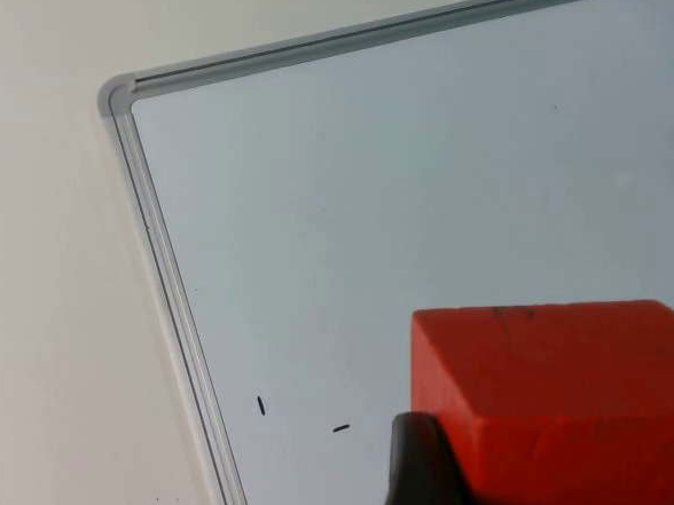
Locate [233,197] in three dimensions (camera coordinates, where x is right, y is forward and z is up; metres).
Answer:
(-0.061, 0.415, 0.033)

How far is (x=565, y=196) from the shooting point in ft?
1.475

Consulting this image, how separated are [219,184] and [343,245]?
3.21 inches

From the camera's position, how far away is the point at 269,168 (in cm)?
42.4

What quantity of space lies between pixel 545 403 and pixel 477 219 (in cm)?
33.9

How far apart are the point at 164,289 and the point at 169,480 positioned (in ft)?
0.337

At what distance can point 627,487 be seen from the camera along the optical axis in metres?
0.101

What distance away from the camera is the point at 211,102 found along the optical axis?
432 millimetres

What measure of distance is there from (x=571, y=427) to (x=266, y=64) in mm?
382

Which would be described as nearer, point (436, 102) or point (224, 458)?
point (224, 458)

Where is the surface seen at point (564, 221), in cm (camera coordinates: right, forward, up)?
(14.2, 44.4, 1.9)

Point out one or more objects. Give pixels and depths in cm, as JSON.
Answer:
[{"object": "red cube", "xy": [554, 412], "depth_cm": 10.1}]

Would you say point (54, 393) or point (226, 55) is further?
point (226, 55)

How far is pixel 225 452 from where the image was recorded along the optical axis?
0.373 m

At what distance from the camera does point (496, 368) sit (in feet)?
0.388

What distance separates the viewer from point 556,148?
459 millimetres

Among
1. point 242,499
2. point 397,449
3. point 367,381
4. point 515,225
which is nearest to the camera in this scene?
point 397,449

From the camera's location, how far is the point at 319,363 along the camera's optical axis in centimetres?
39.3
